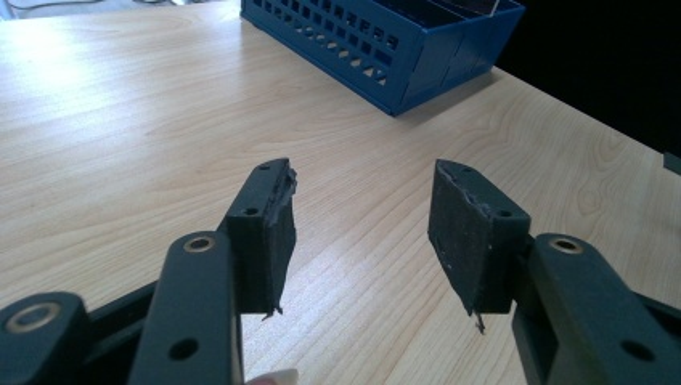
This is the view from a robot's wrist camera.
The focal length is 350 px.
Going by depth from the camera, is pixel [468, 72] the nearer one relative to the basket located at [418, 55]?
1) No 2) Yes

1) No

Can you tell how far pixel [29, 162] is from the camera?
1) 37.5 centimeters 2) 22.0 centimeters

2) 22.0 centimeters

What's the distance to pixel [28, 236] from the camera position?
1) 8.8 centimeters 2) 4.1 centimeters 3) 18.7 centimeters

3) 18.7 centimeters

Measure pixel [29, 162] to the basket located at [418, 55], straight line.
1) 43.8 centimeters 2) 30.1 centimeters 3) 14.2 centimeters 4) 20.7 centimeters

2) 30.1 centimeters

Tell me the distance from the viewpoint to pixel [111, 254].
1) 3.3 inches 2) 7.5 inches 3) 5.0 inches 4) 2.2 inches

2) 7.5 inches

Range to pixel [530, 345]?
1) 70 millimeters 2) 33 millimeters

1) 70 millimeters

